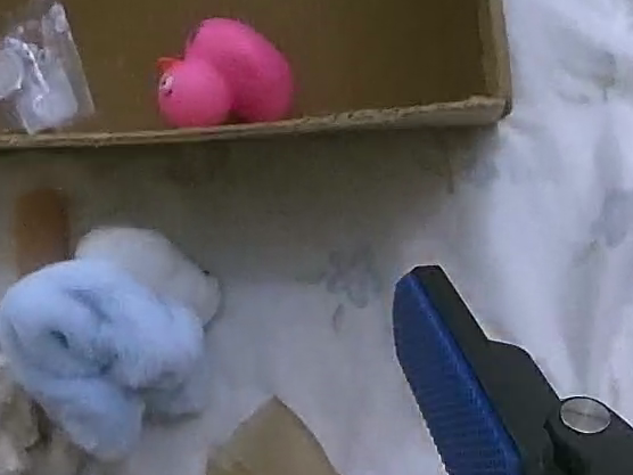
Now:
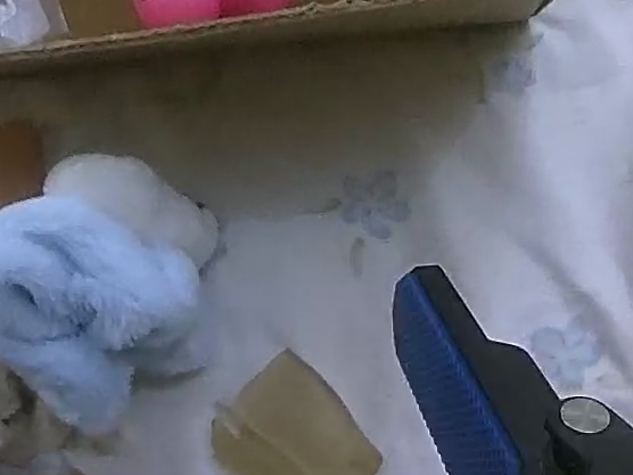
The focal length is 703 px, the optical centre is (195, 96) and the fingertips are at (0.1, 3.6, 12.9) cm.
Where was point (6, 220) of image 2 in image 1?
[47, 278]
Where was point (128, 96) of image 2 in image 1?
[146, 171]
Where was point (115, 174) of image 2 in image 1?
[138, 243]
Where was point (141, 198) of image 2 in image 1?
[158, 264]
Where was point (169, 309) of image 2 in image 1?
[178, 356]
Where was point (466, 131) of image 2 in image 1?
[435, 217]
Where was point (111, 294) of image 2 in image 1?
[131, 341]
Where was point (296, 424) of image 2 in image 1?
[279, 461]
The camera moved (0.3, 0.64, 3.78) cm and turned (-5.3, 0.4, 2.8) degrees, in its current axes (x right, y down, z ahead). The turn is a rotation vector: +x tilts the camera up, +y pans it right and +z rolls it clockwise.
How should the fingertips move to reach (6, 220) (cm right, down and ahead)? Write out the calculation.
Match in image 1: (47, 278)
Lens distortion: small
With the camera's turn undone = (47, 278) rotated by (5.3, -0.4, -2.8) degrees = (52, 217)
Disparity in x = 52 − 6 = 46 px
Pixels from centre = 52 − 195 = -143 px
Depth = (focal length × move right − pixels from centre × move ahead) ÷ disparity = (703 × 0.3 − (-143) × 3.78) ÷ 46 = (210.9 − (-540.54)) ÷ 46 = 751.44 ÷ 46 = 16.3 cm
Right of the camera ≈ -4.6 cm
Down from the camera ≈ 3.0 cm
Offset = (right, down, depth) − fingertips = (-4.6, 3.0, 16.3) − (0.1, 3.6, 12.9) = (-4.7, -0.6, 3.4) cm
Would the fingertips close on that exact spot? no
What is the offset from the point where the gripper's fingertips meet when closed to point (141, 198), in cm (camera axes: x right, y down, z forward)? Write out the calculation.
Match in image 1: (158, 264)
Lens distortion: small
With the camera's turn undone = (158, 264) rotated by (5.3, -0.4, -2.8) degrees = (160, 198)
Disparity in x = 160 − 141 = 19 px
Pixels from centre = 160 − 195 = -35 px
Depth = (focal length × move right − pixels from centre × move ahead) ÷ disparity = (703 × 0.3 − (-35) × 3.78) ÷ 19 = (210.9 − (-132.3)) ÷ 19 = 343.2 ÷ 19 = 18.1 cm
Right of the camera = (x − centre x) × depth ÷ focal length = (141 − 195) × 18.1 ÷ 703 = -1.4 cm
Down from the camera = (y − centre y) × depth ÷ focal length = (198 − 96) × 18.1 ÷ 703 = 2.6 cm
Offset = (right, down, depth) − fingertips = (-1.4, 2.6, 18.1) − (0.1, 3.6, 12.9) = (-1.5, -1.0, 5.2) cm
Would the fingertips close on that exact spot? no
